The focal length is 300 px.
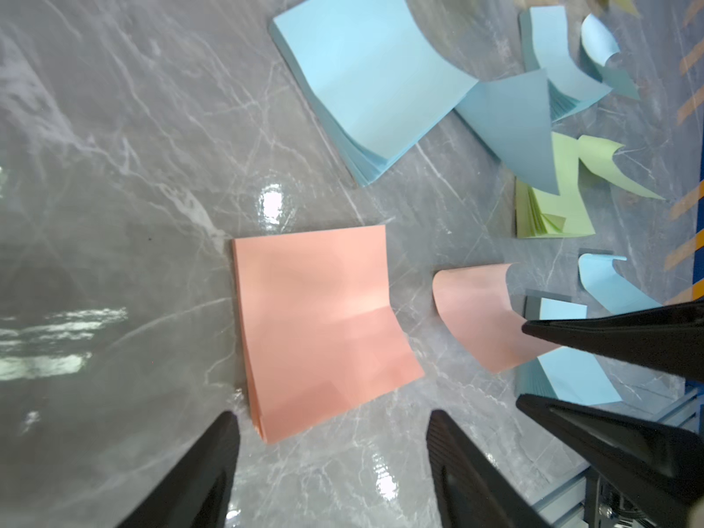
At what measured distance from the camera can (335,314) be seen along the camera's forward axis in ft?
0.468

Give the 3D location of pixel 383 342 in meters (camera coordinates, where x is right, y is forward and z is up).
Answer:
(0.015, 0.148, -0.036)

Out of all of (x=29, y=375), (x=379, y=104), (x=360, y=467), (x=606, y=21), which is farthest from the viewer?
(x=606, y=21)

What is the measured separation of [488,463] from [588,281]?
293 millimetres

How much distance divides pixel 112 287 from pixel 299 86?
10.9cm

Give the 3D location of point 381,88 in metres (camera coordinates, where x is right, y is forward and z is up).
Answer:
(0.014, 0.149, 0.083)

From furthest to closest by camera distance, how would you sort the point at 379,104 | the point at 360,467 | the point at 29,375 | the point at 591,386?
the point at 591,386, the point at 360,467, the point at 379,104, the point at 29,375

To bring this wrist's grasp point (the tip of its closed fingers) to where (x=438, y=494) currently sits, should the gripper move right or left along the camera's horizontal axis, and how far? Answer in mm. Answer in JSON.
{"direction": "right", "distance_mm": 32}

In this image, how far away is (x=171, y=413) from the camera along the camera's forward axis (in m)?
0.112

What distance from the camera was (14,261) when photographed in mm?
86

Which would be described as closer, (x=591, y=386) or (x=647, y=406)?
(x=591, y=386)

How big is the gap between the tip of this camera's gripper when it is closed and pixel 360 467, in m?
0.088

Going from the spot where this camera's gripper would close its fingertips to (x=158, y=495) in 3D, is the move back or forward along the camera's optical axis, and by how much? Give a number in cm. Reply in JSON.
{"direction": "back", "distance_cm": 3.6}

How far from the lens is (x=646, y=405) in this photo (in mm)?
412

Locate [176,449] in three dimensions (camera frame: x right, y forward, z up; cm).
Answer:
(-7.0, 11.4, -6.9)

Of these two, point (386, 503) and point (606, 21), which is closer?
point (386, 503)

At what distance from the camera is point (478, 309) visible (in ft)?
0.660

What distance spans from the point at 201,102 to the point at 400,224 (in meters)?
0.111

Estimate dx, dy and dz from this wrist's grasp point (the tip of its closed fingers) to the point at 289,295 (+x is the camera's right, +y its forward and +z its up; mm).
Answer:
(-23, 35, 36)

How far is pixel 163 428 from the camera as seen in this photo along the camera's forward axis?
0.111 metres

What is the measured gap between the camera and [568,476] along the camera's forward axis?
0.992 ft

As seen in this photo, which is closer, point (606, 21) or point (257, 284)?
point (257, 284)

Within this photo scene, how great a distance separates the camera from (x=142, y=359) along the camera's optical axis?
10.6cm

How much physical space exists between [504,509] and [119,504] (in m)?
0.129

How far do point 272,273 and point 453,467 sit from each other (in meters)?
0.090

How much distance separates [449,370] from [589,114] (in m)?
0.268

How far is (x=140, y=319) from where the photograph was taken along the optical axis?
105 millimetres
